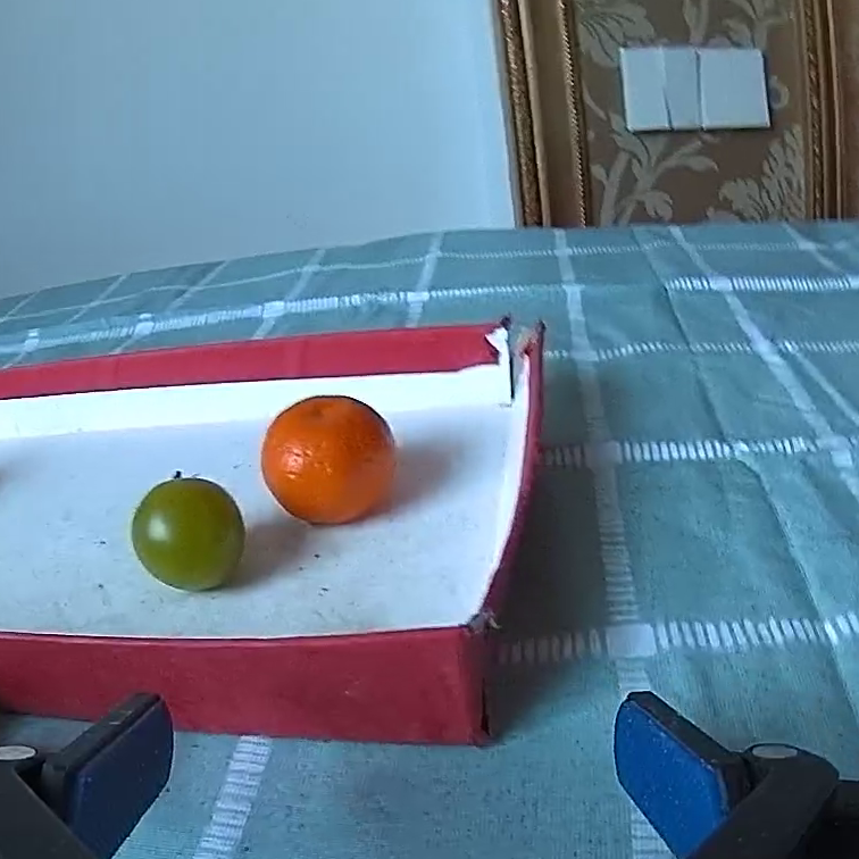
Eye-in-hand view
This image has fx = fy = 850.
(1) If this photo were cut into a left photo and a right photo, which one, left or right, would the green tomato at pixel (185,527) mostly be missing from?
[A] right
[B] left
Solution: [A] right
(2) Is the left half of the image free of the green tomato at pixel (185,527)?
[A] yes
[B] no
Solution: [B] no
